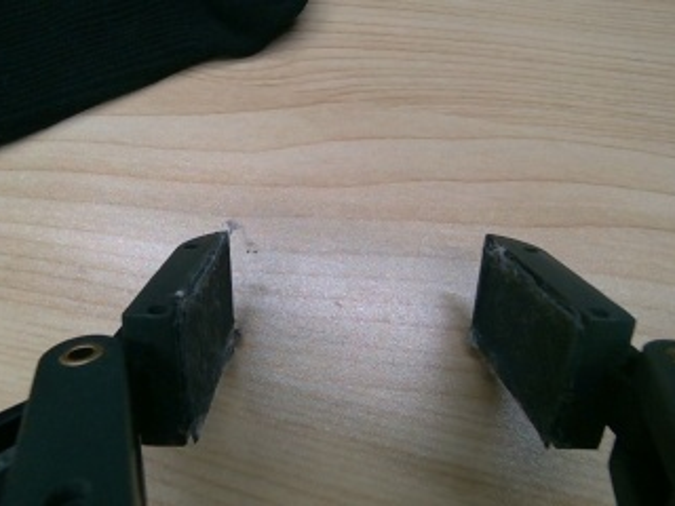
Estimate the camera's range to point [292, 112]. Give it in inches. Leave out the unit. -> 5.5
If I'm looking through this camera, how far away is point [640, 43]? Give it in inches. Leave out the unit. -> 6.3
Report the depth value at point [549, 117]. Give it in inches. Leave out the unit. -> 5.6
